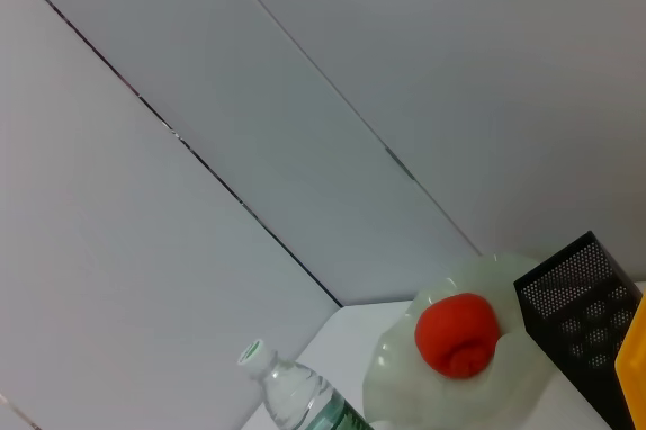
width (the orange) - 8 centimeters
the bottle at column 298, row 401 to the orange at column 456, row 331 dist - 16 centimeters
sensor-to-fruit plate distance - 69 centimeters
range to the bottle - 62 centimeters
